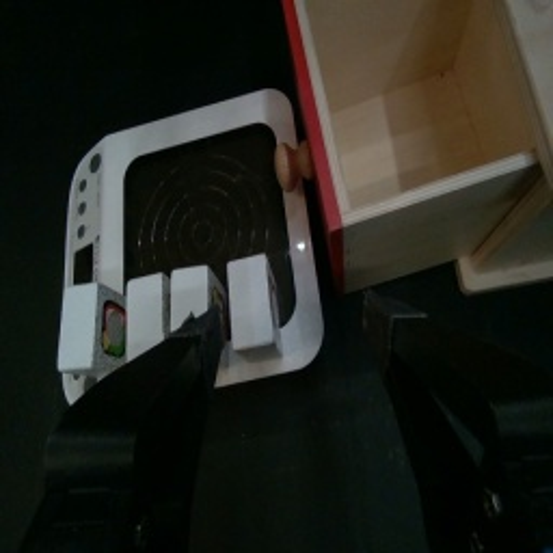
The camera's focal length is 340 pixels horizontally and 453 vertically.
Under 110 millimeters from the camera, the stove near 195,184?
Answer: No
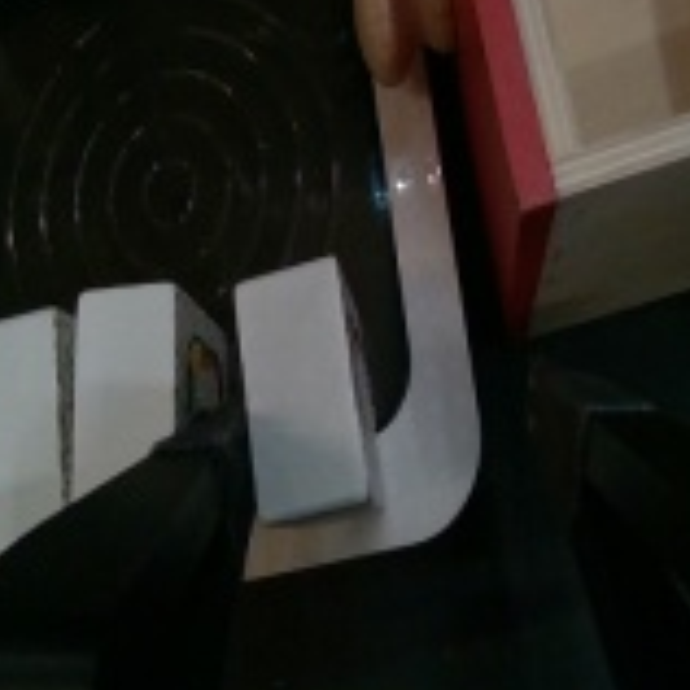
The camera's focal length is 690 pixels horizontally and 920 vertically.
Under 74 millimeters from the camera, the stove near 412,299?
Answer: No
